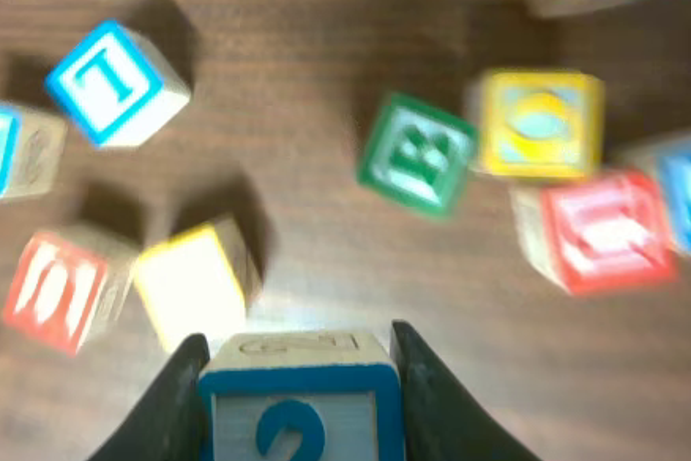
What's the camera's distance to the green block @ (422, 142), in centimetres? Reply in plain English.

From the lens, the green block @ (422, 142) is about 15.5 cm away.

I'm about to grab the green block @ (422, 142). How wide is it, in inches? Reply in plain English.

The physical width of the green block @ (422, 142) comes out to 1.2 in.

